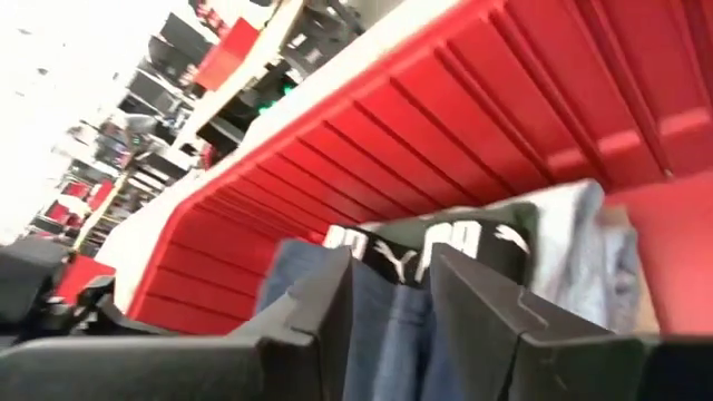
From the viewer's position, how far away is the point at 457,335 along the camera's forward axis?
8.3 centimetres

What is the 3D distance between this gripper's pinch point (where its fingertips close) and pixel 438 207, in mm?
225

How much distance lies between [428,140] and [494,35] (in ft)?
0.285

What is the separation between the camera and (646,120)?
201 mm

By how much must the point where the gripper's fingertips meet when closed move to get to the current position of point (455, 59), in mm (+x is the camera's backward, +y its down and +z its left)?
(-79, -93, -41)

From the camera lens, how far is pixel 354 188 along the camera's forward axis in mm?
323

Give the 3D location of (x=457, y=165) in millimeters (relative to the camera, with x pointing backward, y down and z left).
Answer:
(-267, -27, -75)

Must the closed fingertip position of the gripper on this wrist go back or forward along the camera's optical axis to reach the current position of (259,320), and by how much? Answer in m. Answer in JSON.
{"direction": "back", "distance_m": 0.046}

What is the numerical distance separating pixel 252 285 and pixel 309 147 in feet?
0.904

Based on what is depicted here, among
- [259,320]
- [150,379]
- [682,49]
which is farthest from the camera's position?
[682,49]

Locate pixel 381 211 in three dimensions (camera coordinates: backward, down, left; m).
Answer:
(-0.352, 0.009, -0.025)

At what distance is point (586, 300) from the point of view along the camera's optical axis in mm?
197

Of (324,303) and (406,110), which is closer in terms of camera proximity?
(324,303)

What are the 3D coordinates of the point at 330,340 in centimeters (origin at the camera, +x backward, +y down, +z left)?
(-6.7, 2.6, 0.5)

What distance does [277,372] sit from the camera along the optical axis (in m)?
0.039

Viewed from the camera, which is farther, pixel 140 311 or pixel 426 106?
pixel 140 311

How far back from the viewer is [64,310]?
276mm

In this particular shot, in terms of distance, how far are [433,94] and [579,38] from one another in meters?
0.075

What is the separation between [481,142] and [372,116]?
75 mm

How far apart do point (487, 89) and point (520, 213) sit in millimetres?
74

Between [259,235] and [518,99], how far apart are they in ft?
1.161

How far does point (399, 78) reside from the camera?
20.6 centimetres

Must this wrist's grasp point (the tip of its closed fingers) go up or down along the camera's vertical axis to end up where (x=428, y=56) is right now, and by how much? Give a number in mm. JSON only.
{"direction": "up", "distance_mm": 95}

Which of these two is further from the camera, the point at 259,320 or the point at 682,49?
the point at 682,49

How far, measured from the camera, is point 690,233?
219 mm

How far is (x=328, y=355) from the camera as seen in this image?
2.56 inches

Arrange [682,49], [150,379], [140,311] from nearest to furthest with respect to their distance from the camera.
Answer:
[150,379] → [682,49] → [140,311]
